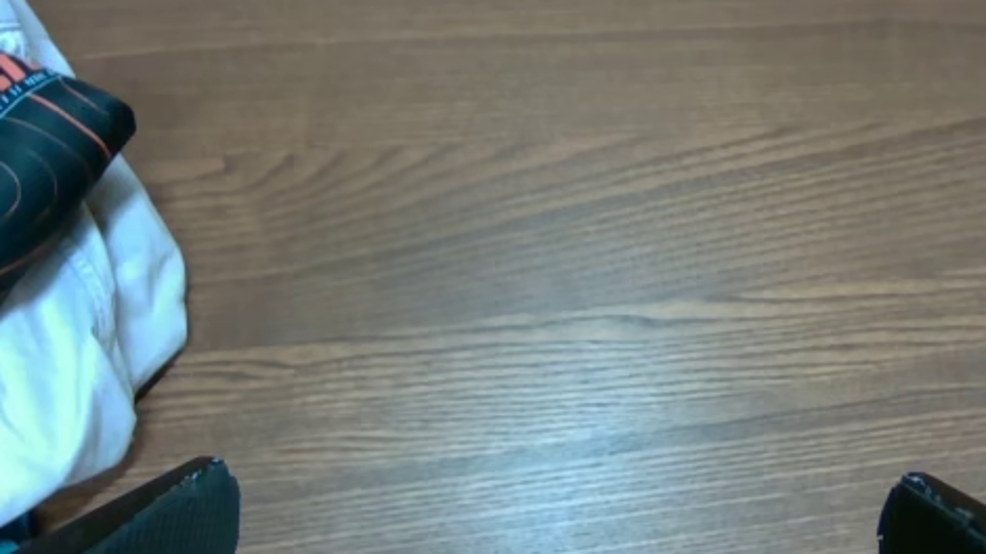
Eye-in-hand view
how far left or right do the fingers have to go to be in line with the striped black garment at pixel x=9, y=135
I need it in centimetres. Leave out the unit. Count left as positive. 22.7
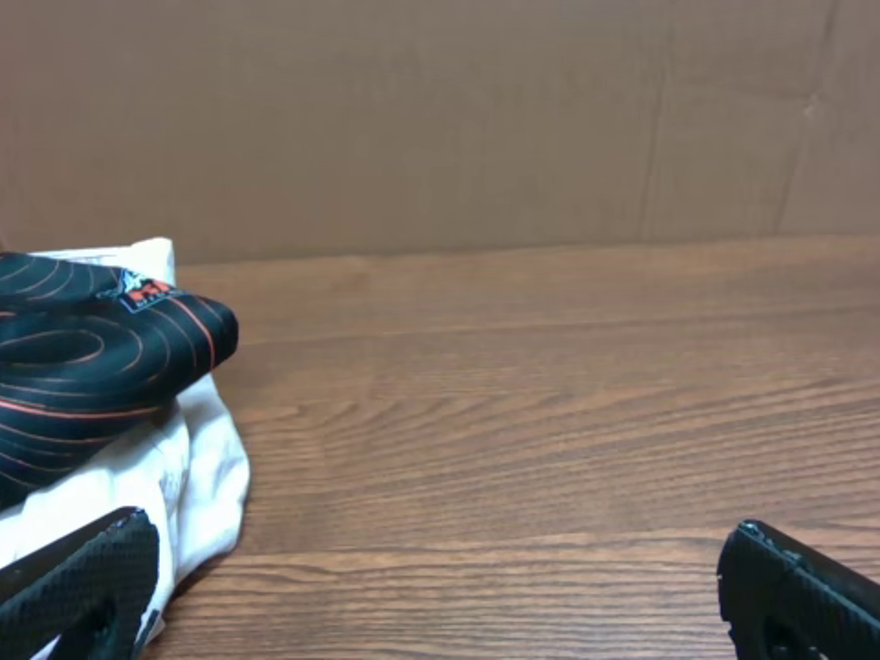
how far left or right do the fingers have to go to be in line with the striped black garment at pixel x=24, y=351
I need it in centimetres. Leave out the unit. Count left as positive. 18.7
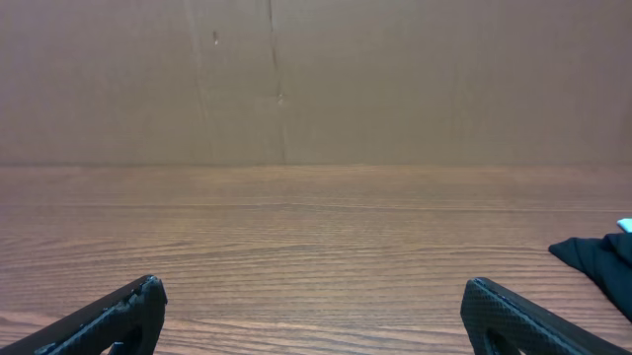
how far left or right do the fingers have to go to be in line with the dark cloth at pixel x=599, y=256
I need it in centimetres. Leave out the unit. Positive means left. -30.2
